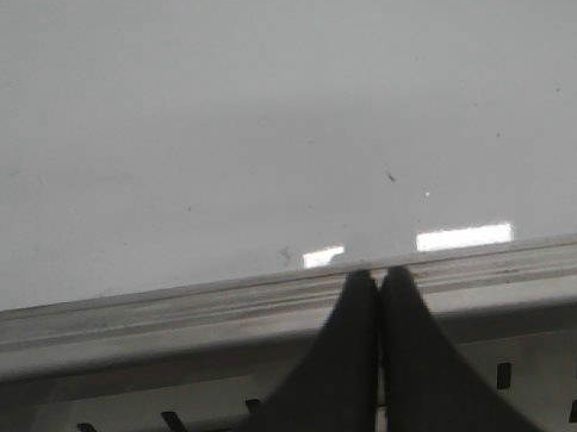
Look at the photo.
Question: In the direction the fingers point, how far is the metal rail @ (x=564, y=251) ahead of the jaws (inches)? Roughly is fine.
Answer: About 2 in

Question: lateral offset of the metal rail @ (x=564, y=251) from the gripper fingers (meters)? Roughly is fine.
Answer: 0.06 m to the right

